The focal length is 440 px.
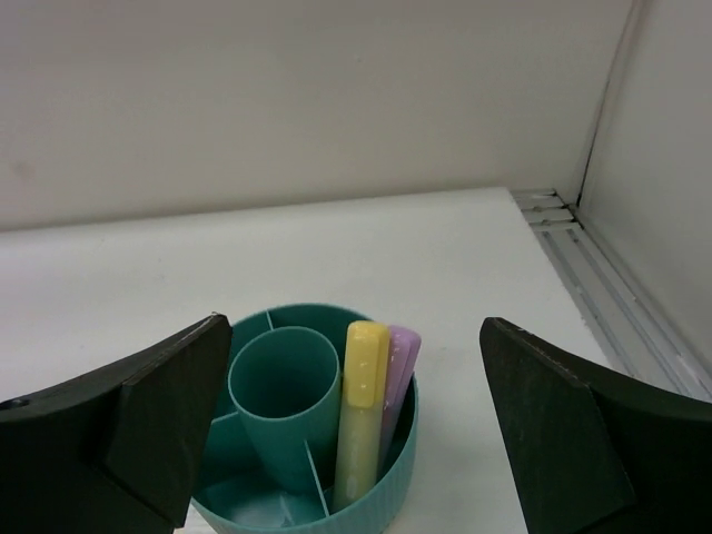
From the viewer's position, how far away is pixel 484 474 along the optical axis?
30.3 centimetres

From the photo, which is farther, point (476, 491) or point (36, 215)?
point (36, 215)

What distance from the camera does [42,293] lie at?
0.485m

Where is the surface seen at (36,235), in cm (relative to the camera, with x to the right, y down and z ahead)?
(-41.7, -4.0, 57.2)

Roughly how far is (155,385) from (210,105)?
0.462m

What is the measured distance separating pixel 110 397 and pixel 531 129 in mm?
558

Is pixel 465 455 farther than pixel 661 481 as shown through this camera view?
Yes

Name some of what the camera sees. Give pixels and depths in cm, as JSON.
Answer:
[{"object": "purple marker", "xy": [398, 363], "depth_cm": 24.3}, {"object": "teal container", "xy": [392, 482], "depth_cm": 22.3}, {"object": "yellow marker", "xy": [361, 414], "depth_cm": 23.1}]

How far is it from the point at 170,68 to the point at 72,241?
25.9 cm

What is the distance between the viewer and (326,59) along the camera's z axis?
1.533ft

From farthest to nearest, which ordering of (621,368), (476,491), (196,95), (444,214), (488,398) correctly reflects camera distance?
(444,214)
(196,95)
(621,368)
(488,398)
(476,491)

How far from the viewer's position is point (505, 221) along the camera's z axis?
0.516m

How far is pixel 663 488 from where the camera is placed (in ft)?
0.203

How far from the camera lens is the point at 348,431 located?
23.5 cm

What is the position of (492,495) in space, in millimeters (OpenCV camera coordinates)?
(94, 155, 292)

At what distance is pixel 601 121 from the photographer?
0.527 meters

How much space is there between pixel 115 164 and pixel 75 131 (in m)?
0.053

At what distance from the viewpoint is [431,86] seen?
1.615 feet
